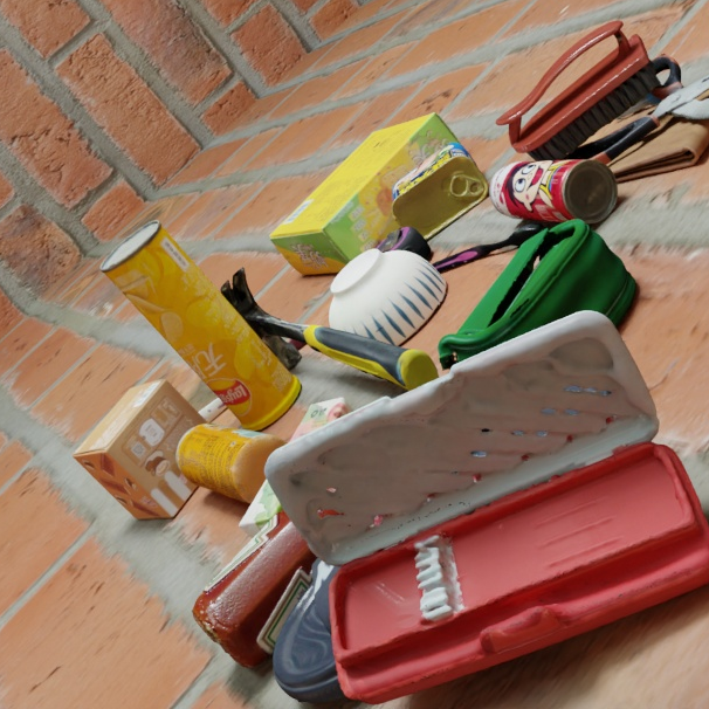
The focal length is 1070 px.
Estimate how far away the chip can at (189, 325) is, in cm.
100.7
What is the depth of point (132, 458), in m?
0.99
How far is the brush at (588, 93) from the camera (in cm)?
96.2
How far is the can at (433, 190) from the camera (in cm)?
115.4
